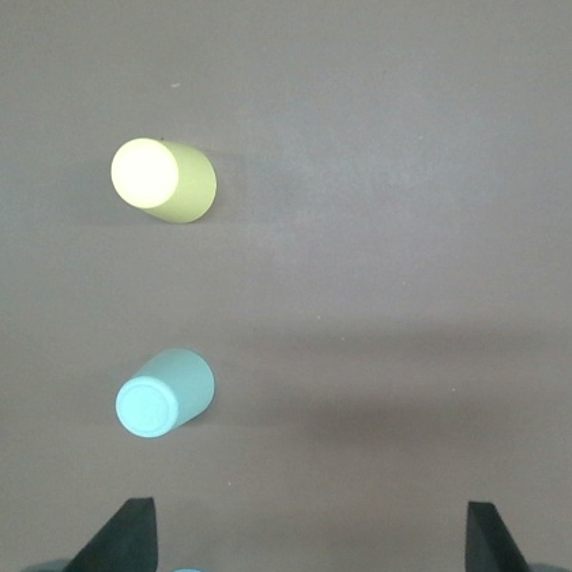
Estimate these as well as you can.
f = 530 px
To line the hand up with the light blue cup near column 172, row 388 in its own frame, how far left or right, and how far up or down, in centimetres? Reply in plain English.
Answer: In the tool frame, pointing the fingers straight at the light blue cup near column 172, row 388 calls for a shift of 14.5 centimetres to the left and 3.4 centimetres down.
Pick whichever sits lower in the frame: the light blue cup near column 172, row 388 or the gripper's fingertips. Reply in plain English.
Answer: In the frame, the gripper's fingertips appear lower than the light blue cup near column 172, row 388.
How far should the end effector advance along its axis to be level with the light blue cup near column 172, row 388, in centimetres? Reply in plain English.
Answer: The along-axis distance from the fingertips to the light blue cup near column 172, row 388 works out to 30.1 centimetres.
